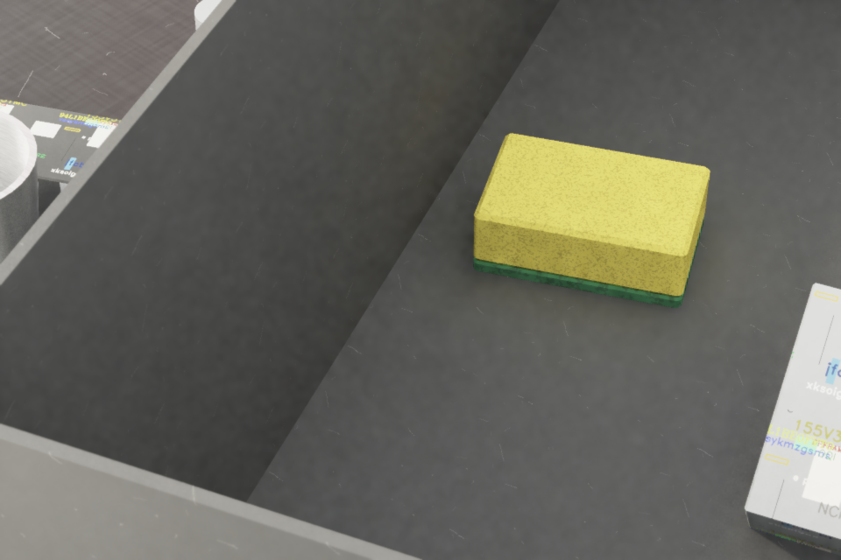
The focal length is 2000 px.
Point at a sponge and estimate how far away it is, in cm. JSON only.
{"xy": [590, 220], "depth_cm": 83.5}
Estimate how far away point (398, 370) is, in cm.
81.6
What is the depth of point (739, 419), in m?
0.796
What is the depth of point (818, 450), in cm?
72.3
